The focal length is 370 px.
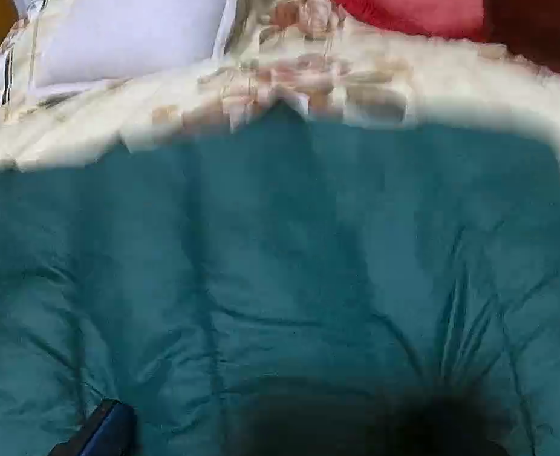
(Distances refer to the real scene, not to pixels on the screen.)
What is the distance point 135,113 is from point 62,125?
0.14 metres

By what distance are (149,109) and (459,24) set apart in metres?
0.68

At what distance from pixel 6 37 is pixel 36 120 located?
1.623ft

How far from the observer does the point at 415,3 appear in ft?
2.26

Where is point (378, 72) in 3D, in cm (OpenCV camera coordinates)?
(11.7, -19.3, 41.8)

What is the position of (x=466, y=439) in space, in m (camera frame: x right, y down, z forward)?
(0.049, 0.052, 0.076)

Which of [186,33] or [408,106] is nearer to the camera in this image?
[408,106]

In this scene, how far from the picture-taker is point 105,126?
0.41 metres

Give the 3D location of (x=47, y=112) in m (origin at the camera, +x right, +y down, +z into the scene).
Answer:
(-0.399, -0.223, 0.545)

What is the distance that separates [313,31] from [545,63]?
19.45 inches

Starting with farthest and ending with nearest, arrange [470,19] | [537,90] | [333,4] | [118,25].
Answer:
[333,4]
[470,19]
[118,25]
[537,90]

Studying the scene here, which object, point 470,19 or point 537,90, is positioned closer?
point 537,90

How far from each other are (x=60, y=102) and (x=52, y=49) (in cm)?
13.0

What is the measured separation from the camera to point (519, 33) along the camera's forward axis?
24.83 inches

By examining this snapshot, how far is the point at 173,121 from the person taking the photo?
1.232 ft

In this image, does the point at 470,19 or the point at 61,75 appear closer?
the point at 61,75

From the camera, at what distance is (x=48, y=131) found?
1.501ft

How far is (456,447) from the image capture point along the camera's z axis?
0.08 metres

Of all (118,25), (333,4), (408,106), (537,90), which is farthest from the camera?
(333,4)

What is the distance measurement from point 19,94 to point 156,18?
15.95 inches

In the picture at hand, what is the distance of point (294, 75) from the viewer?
1.418ft

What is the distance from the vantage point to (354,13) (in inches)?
29.76

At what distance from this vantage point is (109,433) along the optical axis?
0.08 meters
